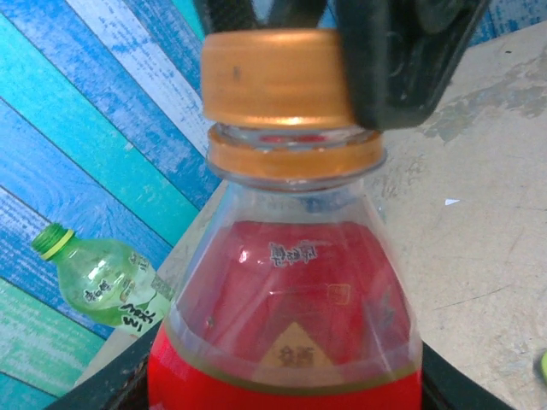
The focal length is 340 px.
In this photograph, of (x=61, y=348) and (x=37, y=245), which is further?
(x=61, y=348)

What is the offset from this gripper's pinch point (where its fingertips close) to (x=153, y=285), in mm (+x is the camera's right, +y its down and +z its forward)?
(-111, 40, 205)

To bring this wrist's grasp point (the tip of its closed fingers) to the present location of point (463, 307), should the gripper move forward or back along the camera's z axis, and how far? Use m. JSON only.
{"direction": "forward", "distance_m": 0.166}

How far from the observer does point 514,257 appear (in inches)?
10.44

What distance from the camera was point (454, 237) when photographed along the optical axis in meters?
0.31

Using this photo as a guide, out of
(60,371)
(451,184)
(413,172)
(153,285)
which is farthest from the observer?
(60,371)

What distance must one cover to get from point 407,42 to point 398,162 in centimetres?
40.7

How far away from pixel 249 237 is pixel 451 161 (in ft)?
1.25

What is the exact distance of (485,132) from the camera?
381 millimetres

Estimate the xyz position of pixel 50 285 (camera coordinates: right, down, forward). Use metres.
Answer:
(-0.339, 0.121, 0.499)

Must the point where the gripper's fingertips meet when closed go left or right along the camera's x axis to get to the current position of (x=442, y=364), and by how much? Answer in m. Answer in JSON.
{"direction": "right", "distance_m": 0.030}

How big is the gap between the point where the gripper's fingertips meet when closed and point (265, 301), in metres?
0.04

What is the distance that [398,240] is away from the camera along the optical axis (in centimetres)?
34.4

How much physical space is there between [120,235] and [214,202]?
0.18 m

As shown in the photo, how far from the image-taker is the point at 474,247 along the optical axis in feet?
0.95

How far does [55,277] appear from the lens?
1.656 ft

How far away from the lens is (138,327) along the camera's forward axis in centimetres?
29.6

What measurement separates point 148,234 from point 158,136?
19.0cm

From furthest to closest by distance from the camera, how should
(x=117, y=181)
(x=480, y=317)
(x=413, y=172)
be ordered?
(x=117, y=181) > (x=413, y=172) > (x=480, y=317)

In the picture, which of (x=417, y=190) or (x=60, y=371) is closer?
(x=417, y=190)

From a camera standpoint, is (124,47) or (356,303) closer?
(356,303)

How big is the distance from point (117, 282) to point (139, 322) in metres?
0.05

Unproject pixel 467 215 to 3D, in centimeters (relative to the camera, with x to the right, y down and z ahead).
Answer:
(18.5, 1.0, 31.7)

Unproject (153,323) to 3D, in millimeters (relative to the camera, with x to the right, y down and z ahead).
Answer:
(-109, 106, 297)

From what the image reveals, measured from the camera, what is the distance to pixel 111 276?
272 mm

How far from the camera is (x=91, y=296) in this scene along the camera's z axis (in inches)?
10.40

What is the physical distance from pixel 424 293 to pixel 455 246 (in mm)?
54
